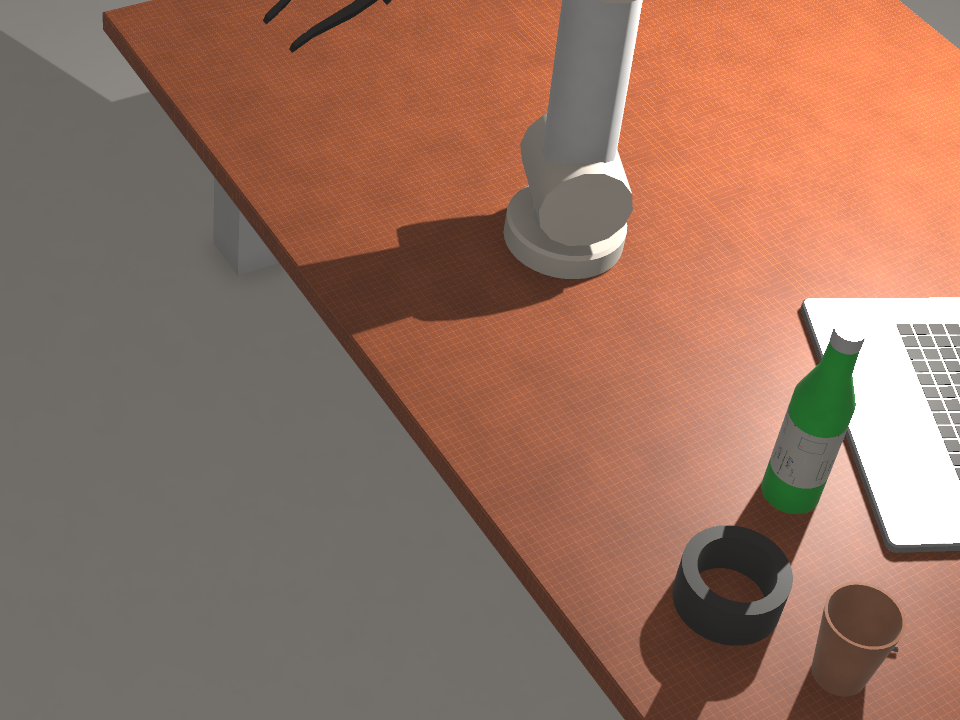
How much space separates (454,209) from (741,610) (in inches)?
25.11

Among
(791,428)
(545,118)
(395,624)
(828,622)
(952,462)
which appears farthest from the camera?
(395,624)

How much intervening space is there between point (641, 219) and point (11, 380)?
131.1 centimetres

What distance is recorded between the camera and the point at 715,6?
2393 millimetres

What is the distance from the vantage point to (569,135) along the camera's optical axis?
187.2 cm

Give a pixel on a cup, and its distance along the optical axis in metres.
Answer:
(861, 625), 1.635 metres

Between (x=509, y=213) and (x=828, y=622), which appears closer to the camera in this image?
(x=828, y=622)

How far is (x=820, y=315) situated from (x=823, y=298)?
2.9 centimetres

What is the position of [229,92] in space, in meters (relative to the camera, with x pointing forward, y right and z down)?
(2.143, -0.302, -0.322)

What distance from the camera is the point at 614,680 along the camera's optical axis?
1.61 m

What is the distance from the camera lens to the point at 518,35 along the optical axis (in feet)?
7.53

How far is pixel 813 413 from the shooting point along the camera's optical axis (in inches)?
66.11

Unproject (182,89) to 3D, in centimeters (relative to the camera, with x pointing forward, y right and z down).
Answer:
(213.6, -35.8, -32.5)

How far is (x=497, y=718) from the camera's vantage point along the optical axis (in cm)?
258.8

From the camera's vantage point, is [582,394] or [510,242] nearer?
[582,394]

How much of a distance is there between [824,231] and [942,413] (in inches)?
12.03

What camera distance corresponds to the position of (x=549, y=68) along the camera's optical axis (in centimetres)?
225.2

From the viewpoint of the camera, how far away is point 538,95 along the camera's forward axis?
2210mm
